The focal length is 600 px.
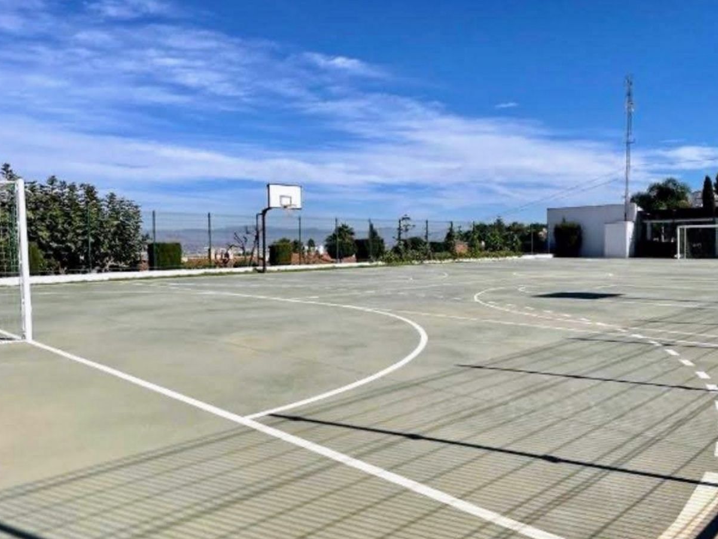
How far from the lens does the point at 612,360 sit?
8415 mm

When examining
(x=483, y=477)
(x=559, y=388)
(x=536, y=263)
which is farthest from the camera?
(x=536, y=263)

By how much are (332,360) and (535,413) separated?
3315 mm

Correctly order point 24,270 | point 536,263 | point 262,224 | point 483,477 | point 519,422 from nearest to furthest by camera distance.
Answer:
point 483,477 → point 519,422 → point 24,270 → point 262,224 → point 536,263

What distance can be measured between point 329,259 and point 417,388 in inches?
1250

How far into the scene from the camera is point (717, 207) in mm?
50553

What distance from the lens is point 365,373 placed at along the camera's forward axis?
764 centimetres

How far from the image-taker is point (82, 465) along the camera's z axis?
4.55 metres

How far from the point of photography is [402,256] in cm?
4130

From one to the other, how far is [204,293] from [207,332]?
28.5 feet

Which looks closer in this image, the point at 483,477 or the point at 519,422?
the point at 483,477

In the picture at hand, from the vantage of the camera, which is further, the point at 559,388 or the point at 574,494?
the point at 559,388

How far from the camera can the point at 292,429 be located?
17.7 ft

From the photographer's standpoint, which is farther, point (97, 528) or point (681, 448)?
point (681, 448)

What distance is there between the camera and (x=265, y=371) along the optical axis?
779 centimetres

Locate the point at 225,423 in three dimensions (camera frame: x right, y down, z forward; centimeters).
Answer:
(-124, 143, 557)

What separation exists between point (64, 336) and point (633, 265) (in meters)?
35.4

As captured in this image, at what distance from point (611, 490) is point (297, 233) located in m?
31.5

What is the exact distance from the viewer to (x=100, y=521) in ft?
12.0

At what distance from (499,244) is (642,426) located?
4673 cm

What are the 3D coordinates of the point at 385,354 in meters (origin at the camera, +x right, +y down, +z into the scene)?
(0.38, 1.25, 8.87)

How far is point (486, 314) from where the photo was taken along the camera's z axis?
13551 millimetres

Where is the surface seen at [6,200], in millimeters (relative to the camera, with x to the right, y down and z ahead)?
(-12405, -2408, 21133)
